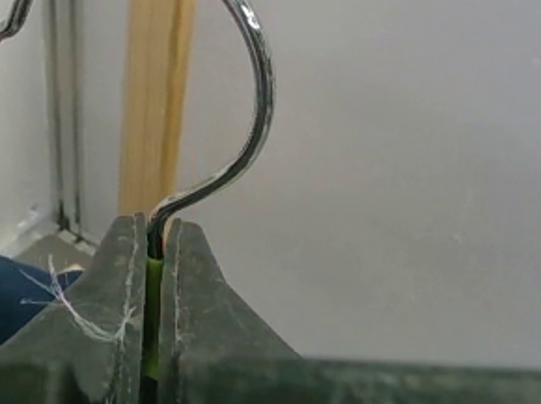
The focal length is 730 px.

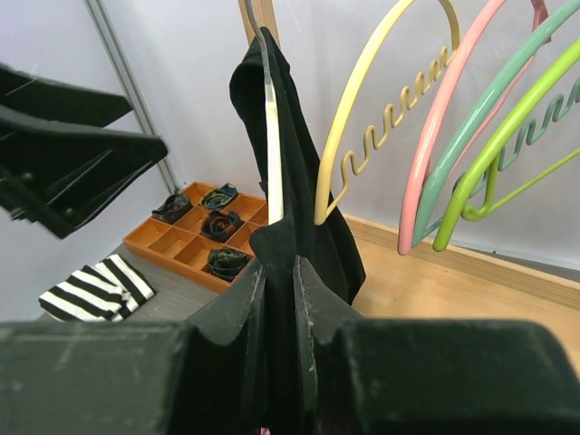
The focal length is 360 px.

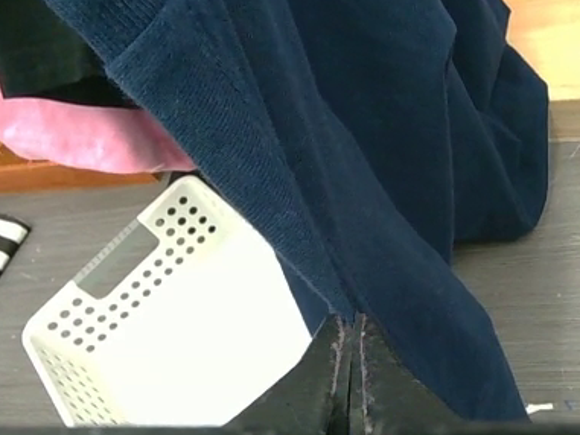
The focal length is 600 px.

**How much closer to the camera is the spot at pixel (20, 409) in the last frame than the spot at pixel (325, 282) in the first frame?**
12.5 centimetres

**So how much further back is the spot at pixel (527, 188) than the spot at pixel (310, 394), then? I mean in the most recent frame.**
~36.9 centimetres

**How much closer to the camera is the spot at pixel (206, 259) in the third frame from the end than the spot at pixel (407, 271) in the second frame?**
57.7 centimetres

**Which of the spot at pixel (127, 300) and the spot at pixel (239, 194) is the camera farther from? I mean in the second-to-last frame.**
The spot at pixel (239, 194)

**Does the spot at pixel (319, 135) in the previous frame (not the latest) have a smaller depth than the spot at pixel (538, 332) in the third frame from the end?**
No

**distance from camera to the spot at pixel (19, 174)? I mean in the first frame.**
~81.8 centimetres

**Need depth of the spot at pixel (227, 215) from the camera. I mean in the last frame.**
~59.2 centimetres

